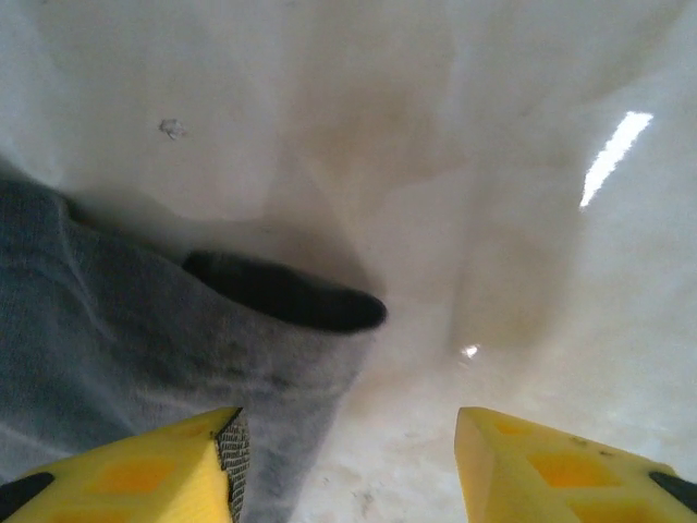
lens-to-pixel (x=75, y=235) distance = 95 mm.
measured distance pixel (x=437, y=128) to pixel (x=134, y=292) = 75 mm.
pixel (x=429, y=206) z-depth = 82 mm.
